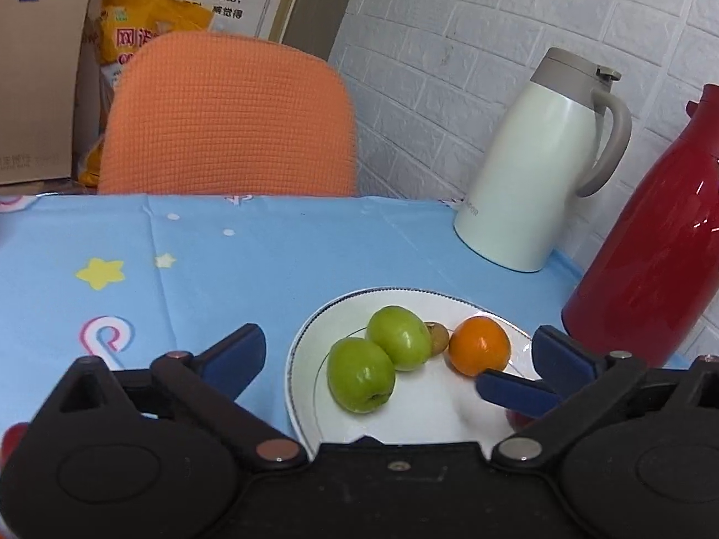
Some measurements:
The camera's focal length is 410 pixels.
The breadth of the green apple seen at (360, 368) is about 37 millimeters.
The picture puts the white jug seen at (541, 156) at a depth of 421 millimeters.
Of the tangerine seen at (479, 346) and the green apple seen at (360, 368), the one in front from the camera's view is the green apple.
